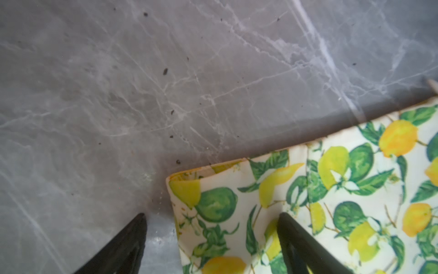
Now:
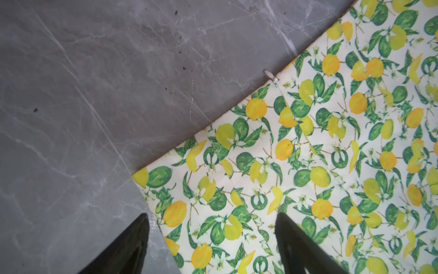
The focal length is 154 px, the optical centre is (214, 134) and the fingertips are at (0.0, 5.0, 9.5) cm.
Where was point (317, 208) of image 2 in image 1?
out of view
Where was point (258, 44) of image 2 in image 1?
[304, 119]
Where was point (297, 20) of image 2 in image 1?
[375, 76]
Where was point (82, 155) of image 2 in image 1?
out of view
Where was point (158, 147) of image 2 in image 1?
out of view
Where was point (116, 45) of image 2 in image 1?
[68, 127]
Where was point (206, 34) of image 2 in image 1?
[216, 105]
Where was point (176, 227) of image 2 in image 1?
out of view
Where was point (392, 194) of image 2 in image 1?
out of view
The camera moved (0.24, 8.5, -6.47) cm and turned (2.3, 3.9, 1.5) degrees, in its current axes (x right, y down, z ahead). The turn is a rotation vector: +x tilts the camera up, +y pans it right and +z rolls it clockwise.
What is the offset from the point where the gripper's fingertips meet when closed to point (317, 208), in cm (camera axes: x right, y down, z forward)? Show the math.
Match in image 1: out of view, so can't triangulate
Estimated depth ≈ 18.0 cm
Right of the camera ≈ 12.1 cm
Down from the camera ≈ 8.1 cm
From the fingertips = (right, down, depth) - fingertips = (12.1, 8.1, 18.0) - (0.0, 5.0, 9.5) = (12.1, 3.1, 8.5) cm
Between the fingers? no
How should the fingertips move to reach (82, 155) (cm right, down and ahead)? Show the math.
Match in image 1: out of view, so can't triangulate
Estimated depth ≈ 15.3 cm
Right of the camera = (x - centre x) * depth / focal length = (82 - 214) * 15.3 / 154 = -13.1 cm
Down from the camera = (y - centre y) * depth / focal length = (155 - 134) * 15.3 / 154 = 2.1 cm
From the fingertips = (right, down, depth) - fingertips = (-13.1, 2.1, 15.3) - (0.0, 5.0, 9.5) = (-13.1, -2.9, 5.8) cm
Between the fingers? no
